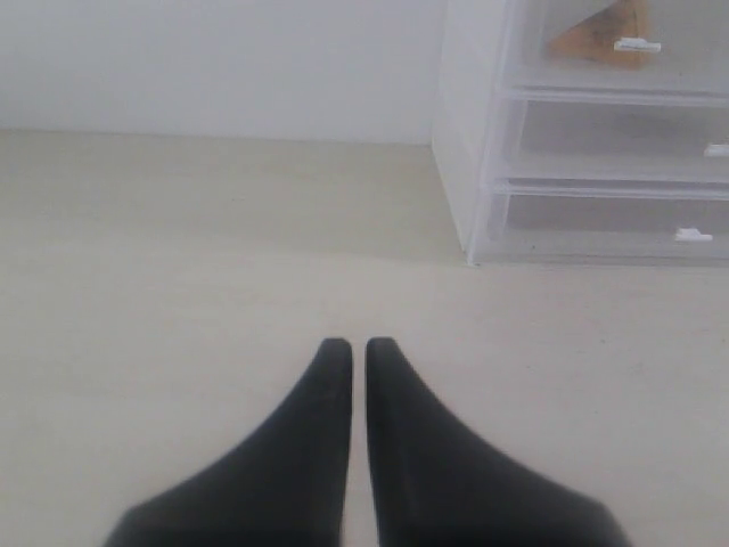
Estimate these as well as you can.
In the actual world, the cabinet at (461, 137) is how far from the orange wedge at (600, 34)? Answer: Approximately 14.4 centimeters.
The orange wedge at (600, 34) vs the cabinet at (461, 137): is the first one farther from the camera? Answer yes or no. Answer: No.
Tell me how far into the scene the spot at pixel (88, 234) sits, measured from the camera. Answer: Approximately 47.6 centimeters.
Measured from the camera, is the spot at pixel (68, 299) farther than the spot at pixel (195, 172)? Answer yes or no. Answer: No.
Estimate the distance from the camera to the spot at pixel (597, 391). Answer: Approximately 35.7 centimeters.
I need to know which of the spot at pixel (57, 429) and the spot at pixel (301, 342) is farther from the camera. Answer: The spot at pixel (301, 342).
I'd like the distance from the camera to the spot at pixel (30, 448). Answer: Approximately 30.0 centimeters.
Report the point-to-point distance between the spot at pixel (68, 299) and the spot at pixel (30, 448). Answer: Approximately 12.9 centimeters.
